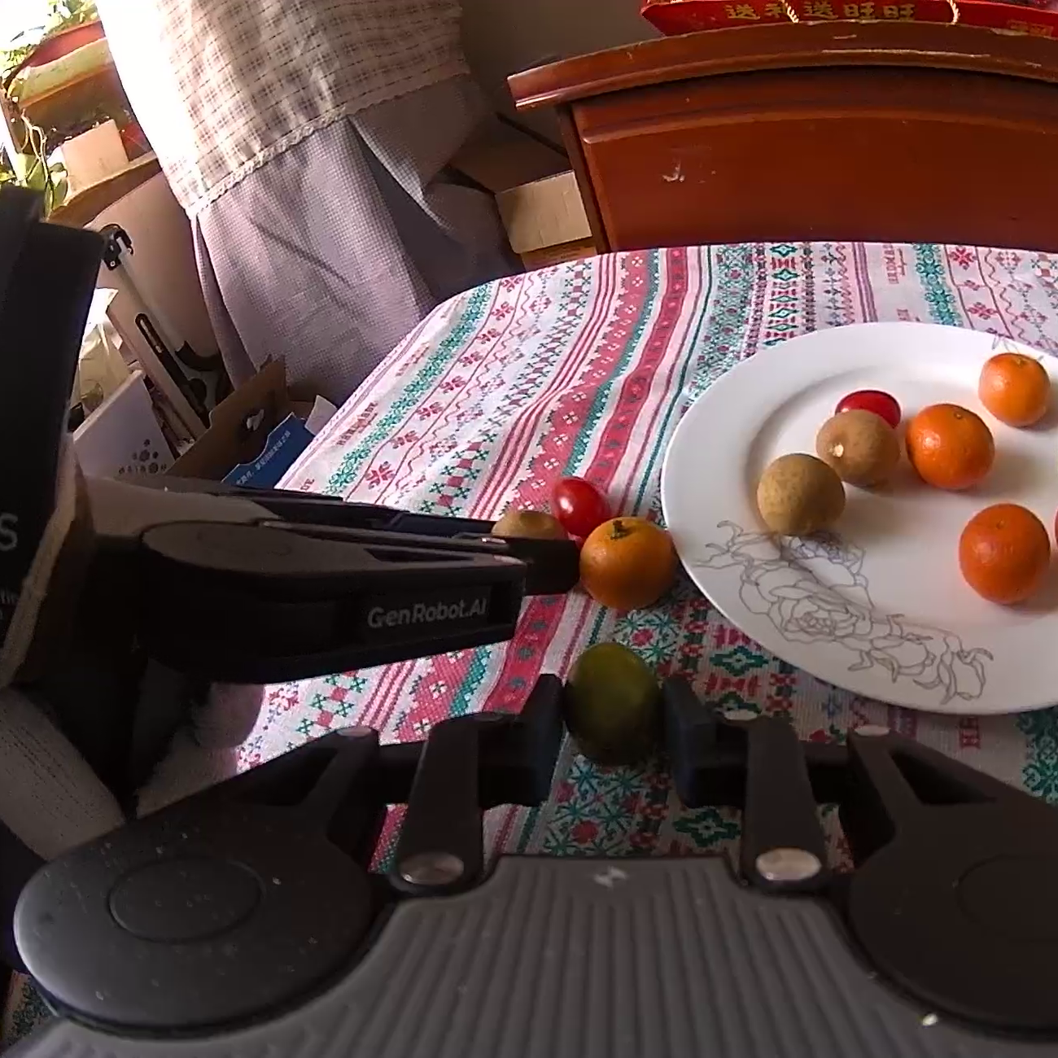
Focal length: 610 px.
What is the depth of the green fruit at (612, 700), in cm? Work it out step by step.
Real size: about 2.8 cm
Edges: (612, 643), (612, 765)
Size in the image = 765 - 643 = 122 px
Distance from the camera = focal length * real size / size in the image = 610 * 2.8 / 122 = 14.0 cm
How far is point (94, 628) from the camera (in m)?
0.070
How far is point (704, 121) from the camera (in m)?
0.312
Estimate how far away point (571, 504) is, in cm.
22.0
